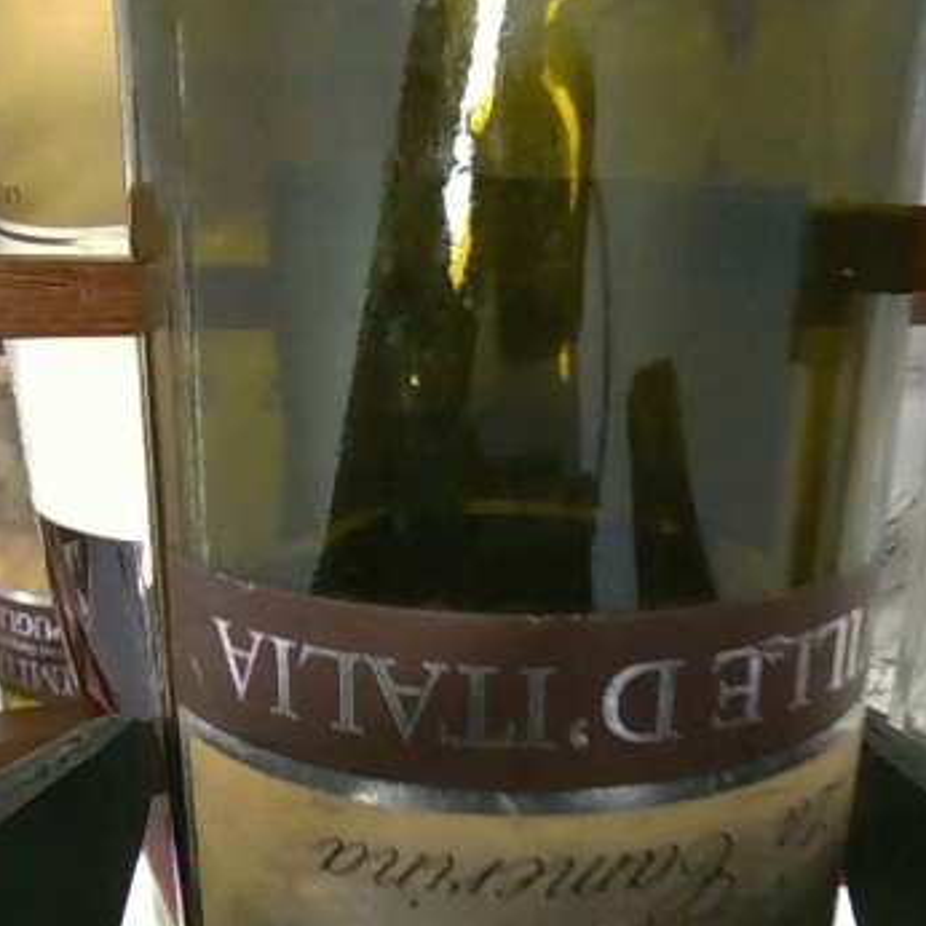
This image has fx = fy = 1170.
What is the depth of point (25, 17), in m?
0.153
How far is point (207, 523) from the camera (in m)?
0.098
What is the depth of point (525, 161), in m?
0.081
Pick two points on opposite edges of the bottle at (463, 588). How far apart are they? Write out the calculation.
Actual span ≈ 6.3 cm
Edges: (161, 588), (871, 588)
Span in pixels = 871 - 161 = 710 px
